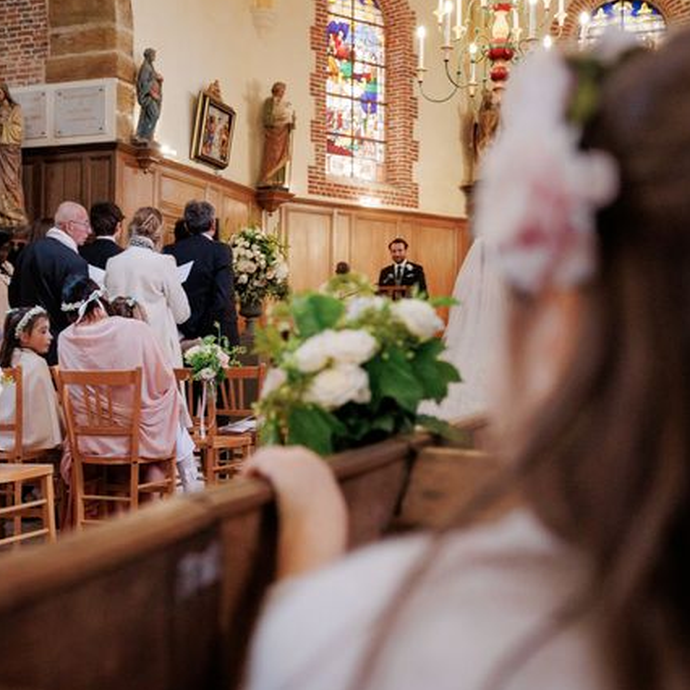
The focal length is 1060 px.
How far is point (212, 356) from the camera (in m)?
6.242
